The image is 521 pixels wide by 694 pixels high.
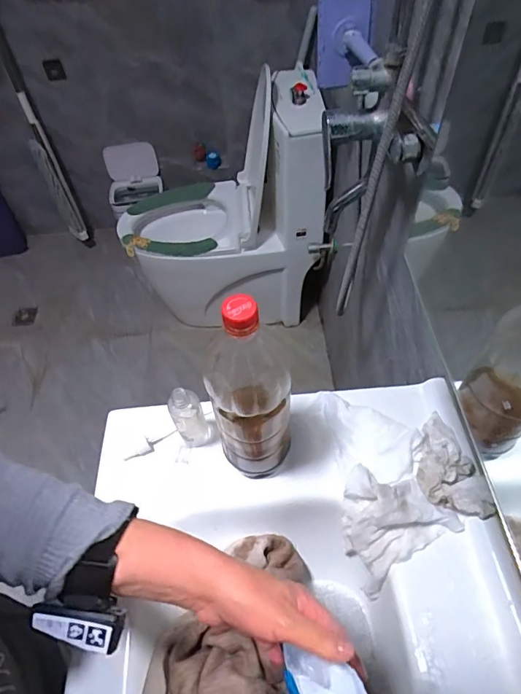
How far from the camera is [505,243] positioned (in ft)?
6.111

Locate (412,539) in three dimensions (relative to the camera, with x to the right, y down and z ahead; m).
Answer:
(0.176, 0.222, 0.510)

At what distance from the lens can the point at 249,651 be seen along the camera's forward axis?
0.455 metres

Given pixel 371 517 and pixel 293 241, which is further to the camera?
pixel 293 241

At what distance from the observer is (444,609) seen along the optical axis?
0.470m

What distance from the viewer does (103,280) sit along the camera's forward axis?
6.042ft

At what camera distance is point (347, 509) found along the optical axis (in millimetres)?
540

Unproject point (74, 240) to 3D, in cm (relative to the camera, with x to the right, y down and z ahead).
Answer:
(-78.8, -45.0, 187.6)

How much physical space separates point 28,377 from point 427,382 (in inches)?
60.87

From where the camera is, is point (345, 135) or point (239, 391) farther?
point (345, 135)

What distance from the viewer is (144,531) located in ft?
1.187

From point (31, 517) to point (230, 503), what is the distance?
0.863 feet

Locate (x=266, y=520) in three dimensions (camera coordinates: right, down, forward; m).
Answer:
(0.008, 0.222, 0.563)

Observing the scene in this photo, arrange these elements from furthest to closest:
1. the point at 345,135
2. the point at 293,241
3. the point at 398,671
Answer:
the point at 293,241 → the point at 345,135 → the point at 398,671

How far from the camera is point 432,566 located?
49.5 cm

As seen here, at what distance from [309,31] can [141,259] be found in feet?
3.487

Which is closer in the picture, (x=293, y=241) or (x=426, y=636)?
(x=426, y=636)

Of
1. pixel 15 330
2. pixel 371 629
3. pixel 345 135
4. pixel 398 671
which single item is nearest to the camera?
pixel 398 671

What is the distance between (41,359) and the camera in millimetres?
1700

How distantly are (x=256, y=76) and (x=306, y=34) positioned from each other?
1.395 feet

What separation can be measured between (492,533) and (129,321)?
1550 mm

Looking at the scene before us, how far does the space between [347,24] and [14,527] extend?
36.34 inches

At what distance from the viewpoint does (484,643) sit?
0.445 m
